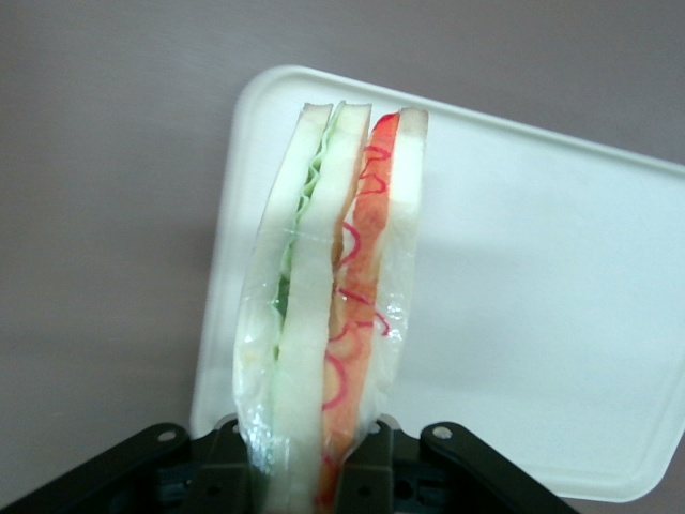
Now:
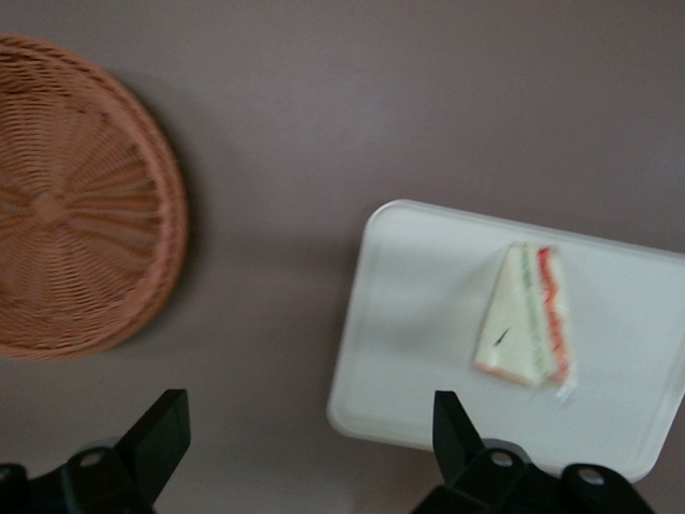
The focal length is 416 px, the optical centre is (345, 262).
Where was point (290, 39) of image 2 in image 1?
out of view
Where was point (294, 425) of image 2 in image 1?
hidden
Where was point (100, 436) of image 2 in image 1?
out of view
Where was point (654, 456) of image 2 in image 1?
[658, 463]
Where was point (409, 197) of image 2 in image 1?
[311, 69]
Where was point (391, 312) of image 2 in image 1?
hidden
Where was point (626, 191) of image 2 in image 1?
[646, 72]
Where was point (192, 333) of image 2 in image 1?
out of view
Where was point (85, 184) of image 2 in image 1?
out of view
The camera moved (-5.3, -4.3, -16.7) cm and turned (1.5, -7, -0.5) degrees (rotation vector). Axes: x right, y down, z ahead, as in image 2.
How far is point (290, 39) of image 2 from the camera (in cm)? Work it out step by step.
Same point in image 1: out of view, so can't triangulate
Depth by eye ≈ 38.6 cm
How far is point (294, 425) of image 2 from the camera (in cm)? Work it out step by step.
Same point in image 1: hidden, so can't triangulate
Depth by eye ≈ 47.5 cm
